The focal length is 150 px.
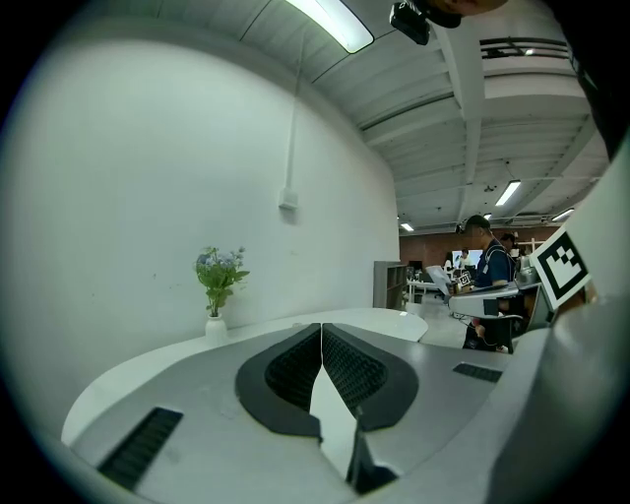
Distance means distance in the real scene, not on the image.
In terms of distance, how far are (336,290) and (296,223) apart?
492mm

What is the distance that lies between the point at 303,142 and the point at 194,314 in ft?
3.293

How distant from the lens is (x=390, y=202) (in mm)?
1718

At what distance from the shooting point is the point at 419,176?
2.020 meters

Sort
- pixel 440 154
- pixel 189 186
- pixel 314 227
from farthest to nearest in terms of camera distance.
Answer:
pixel 440 154 → pixel 314 227 → pixel 189 186

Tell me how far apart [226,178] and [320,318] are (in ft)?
2.416

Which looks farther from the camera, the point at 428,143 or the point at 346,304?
the point at 428,143

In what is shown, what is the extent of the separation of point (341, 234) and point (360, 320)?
21.72 inches

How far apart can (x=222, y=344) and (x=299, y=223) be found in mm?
597

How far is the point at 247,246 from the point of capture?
0.560 m

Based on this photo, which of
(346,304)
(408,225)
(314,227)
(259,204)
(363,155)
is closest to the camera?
(259,204)

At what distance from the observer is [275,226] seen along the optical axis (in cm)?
64.8

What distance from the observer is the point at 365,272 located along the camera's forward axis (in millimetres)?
1200

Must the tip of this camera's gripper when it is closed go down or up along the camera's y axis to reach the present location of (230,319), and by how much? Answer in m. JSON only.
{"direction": "down", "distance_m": 0.206}

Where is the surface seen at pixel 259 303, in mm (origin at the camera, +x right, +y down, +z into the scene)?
(-244, 219, 585)

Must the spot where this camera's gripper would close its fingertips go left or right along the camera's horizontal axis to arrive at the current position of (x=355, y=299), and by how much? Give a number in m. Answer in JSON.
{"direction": "right", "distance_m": 0.287}

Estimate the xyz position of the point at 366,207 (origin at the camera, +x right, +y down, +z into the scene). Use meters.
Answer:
(0.436, -0.395, 1.249)

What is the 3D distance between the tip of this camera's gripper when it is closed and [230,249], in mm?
528

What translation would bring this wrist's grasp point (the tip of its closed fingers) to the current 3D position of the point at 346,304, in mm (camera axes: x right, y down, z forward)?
(202, 321, 899)

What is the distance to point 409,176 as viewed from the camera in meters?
2.078

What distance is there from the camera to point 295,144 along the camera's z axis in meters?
0.725

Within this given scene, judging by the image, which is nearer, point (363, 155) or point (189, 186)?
point (189, 186)

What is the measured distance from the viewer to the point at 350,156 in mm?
1118

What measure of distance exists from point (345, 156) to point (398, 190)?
1.994 meters

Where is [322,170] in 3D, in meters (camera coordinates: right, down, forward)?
(0.032, -0.512, 0.869)

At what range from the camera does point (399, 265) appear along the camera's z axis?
1.518 m

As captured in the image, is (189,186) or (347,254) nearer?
(189,186)
